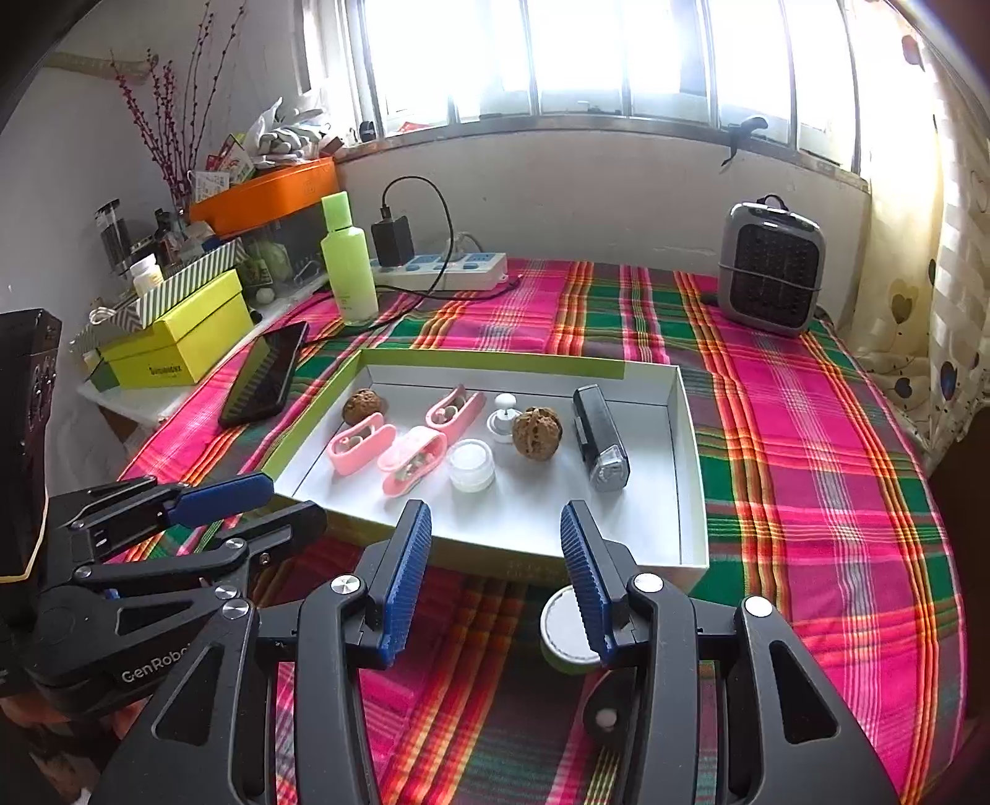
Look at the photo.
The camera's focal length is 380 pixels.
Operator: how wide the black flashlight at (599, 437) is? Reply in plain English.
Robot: 2.3 centimeters wide.
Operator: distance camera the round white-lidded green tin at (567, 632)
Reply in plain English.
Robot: The depth is 12.4 centimeters.
